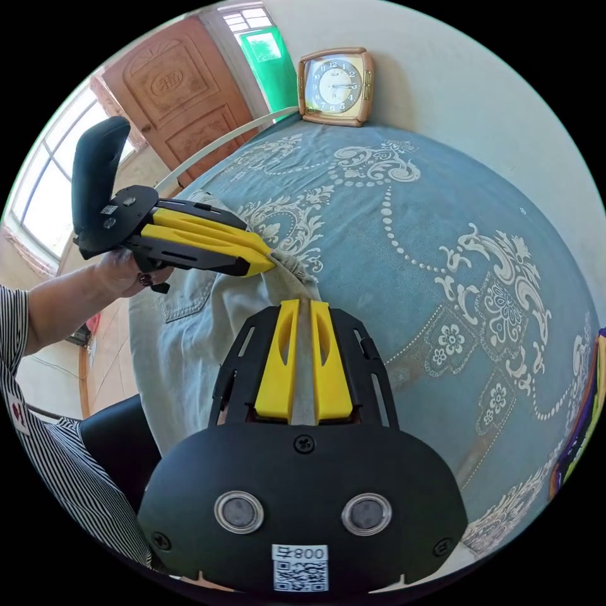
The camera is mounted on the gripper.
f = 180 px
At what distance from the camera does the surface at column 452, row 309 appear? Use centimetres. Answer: approx. 17.8 centimetres
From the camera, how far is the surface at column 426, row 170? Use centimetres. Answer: approx. 26.8 centimetres
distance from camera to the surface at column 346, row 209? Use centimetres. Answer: approx. 27.3 centimetres
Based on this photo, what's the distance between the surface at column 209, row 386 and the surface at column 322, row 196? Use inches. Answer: approx. 14.4 inches
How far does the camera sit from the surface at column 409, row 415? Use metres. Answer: approx. 0.155 metres
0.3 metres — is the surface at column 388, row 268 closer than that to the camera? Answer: yes
